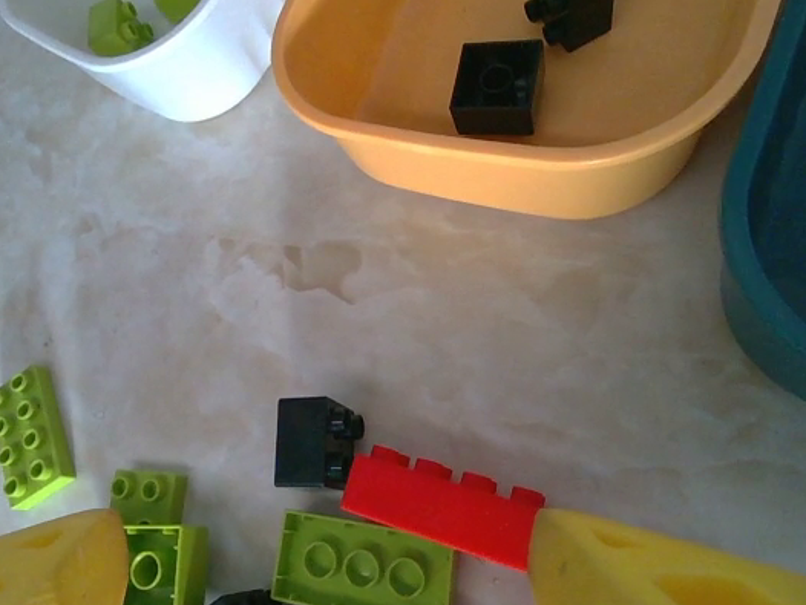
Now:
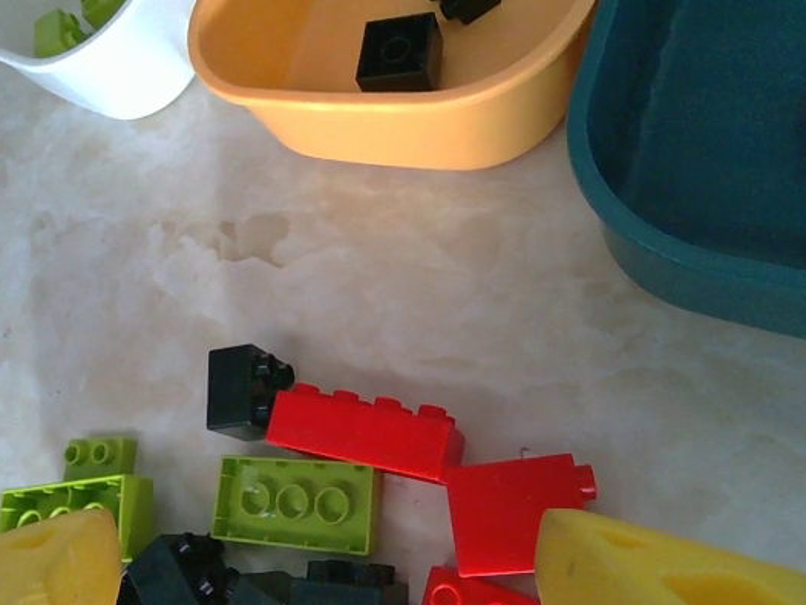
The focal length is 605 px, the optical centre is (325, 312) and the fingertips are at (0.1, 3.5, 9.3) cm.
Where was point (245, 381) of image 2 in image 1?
[318, 438]
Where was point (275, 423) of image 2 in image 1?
[351, 490]
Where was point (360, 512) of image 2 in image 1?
[437, 588]
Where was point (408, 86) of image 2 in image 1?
[509, 124]
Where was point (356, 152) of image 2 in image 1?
[440, 187]
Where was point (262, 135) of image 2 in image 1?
[334, 154]
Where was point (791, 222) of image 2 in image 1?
out of view
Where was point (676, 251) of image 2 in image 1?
out of view
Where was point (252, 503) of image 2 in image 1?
[316, 564]
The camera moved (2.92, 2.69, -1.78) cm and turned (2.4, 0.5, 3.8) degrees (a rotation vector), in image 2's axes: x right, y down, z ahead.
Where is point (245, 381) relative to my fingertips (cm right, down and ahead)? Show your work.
In image 1: (318, 438)
Lens distortion: small
With the camera's turn undone = (318, 438) rotated by (-2.4, -0.5, -3.8) degrees = (322, 465)
Shift in y = 465 − 381 = 84 px
Pixels from centre = 465 − 312 = 153 px
Depth = (focal length × move down − pixels from centre × move ahead) ÷ shift = (605 × 2.69 − 153 × (-1.78)) ÷ 84 = (1627.45 − (-272.34)) ÷ 84 = 1899.79 ÷ 84 = 22.6 cm
Right of the camera = (x − centre x) × depth ÷ focal length = (245 − 325) × 22.6 ÷ 605 = -3.0 cm
Down from the camera = (y − centre y) × depth ÷ focal length = (381 − 312) × 22.6 ÷ 605 = 2.6 cm
From the fingertips = (right, down, depth) − fingertips = (-3.0, 2.6, 22.6) − (0.1, 3.5, 9.3) = (-3.1, -0.9, 13.3) cm
Between the fingers? no
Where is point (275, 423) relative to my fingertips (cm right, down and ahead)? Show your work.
In image 1: (351, 490)
Lens distortion: small
With the camera's turn undone = (351, 490) rotated by (-2.4, -0.5, -3.8) degrees = (359, 516)
Shift in y = 516 − 423 = 93 px
Pixels from centre = 516 − 312 = 204 px
Depth = (focal length × move down − pixels from centre × move ahead) ÷ shift = (605 × 2.69 − 204 × (-1.78)) ÷ 93 = (1627.45 − (-363.12)) ÷ 93 = 1990.57 ÷ 93 = 21.4 cm
Right of the camera = (x − centre x) × depth ÷ focal length = (275 − 325) × 21.4 ÷ 605 = -1.8 cm
Down from the camera = (y − centre y) × depth ÷ focal length = (423 − 312) × 21.4 ÷ 605 = 3.9 cm
From the fingertips = (right, down, depth) − fingertips = (-1.8, 3.9, 21.4) − (0.1, 3.5, 9.3) = (-1.9, 0.4, 12.1) cm
Between the fingers? no
